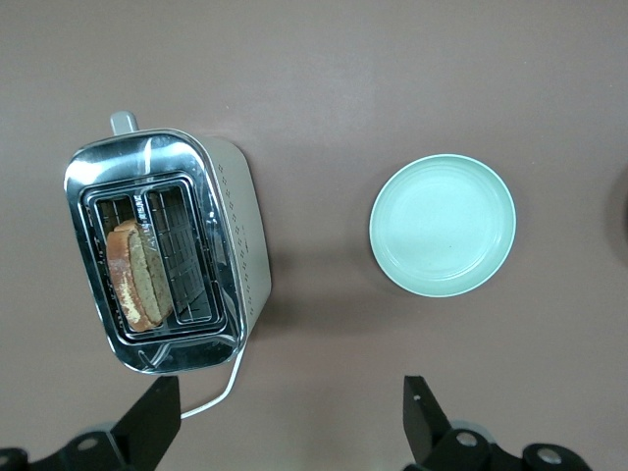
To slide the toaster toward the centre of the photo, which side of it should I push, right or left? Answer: Left
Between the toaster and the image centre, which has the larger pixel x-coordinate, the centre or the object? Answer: The centre
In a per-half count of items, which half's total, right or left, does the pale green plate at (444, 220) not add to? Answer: Left
